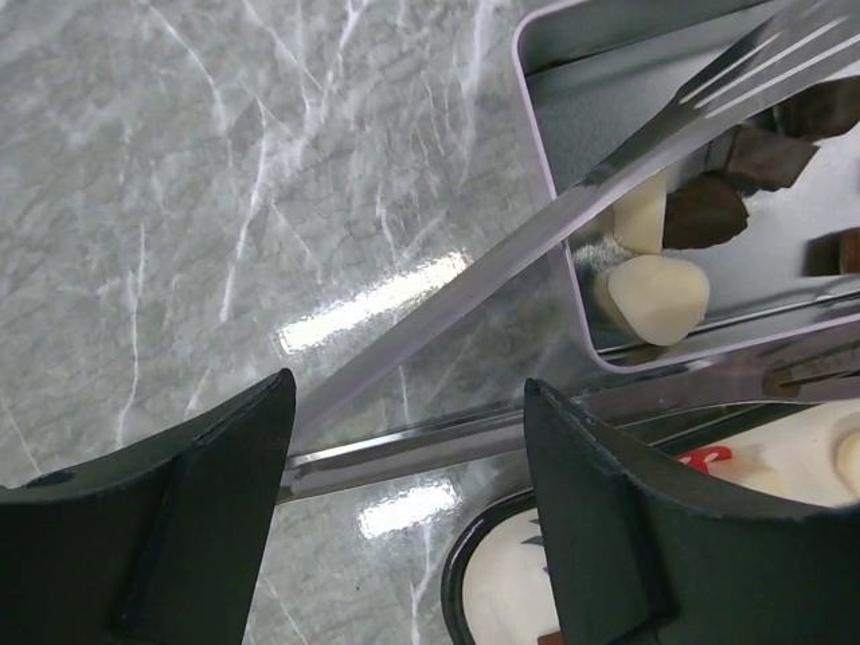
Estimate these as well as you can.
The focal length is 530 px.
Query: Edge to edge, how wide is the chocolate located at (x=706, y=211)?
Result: approximately 27 millimetres
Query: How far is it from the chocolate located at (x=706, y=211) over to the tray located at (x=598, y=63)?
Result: approximately 70 millimetres
